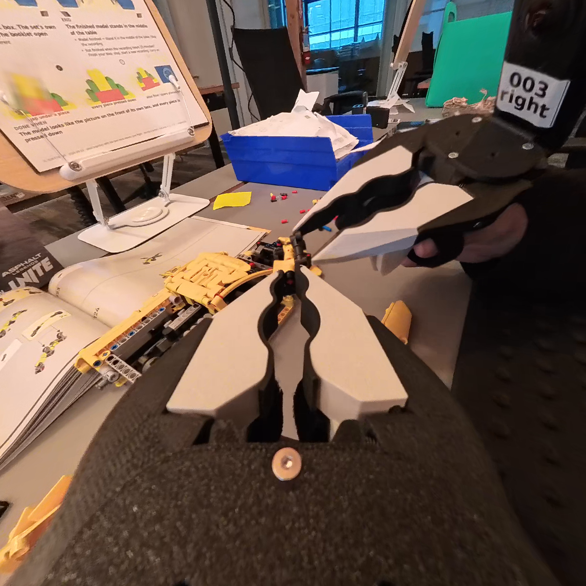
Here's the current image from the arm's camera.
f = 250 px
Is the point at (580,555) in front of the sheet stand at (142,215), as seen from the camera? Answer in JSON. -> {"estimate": true}
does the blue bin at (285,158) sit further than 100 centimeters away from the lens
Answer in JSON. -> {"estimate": false}
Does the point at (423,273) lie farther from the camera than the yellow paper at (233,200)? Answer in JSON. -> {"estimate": false}
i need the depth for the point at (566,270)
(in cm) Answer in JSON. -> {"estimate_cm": 21.9}
